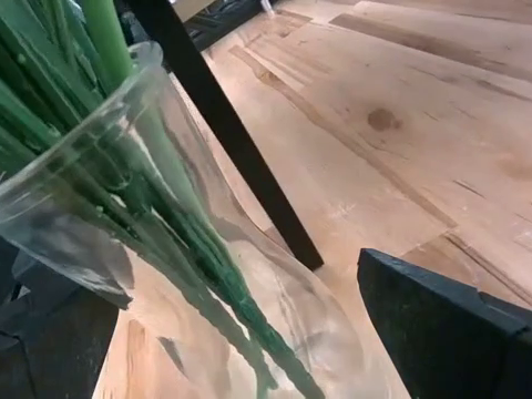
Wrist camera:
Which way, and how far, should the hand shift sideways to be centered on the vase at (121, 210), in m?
0.030 m left, approximately.
